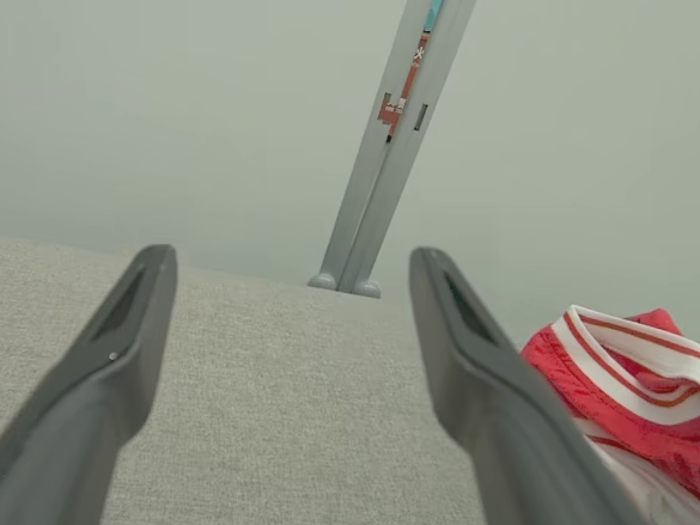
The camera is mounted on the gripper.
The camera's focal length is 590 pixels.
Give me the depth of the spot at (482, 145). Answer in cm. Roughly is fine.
Approx. 79 cm.
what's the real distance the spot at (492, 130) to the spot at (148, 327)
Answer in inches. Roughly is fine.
Approx. 29 in.
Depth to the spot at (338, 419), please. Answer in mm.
Approx. 348 mm.
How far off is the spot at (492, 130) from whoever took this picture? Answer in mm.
Approx. 780 mm.
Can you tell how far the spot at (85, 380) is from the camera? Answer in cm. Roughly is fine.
Approx. 7 cm.
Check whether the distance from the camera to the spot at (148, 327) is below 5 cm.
No.
